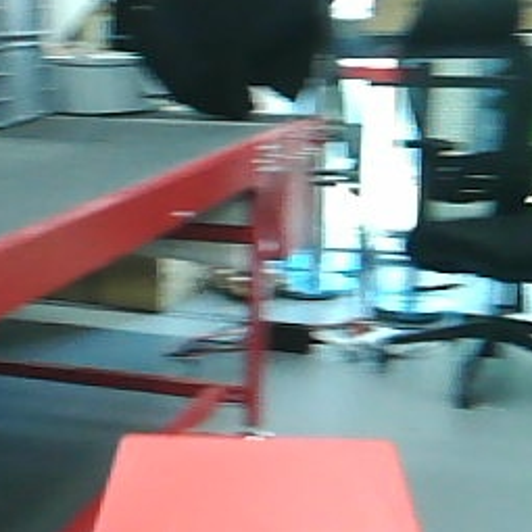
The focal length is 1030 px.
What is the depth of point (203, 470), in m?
0.111
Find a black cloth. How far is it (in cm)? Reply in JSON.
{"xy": [226, 17], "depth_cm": 266.1}
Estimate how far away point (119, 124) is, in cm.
271.5
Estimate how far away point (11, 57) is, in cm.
265.4
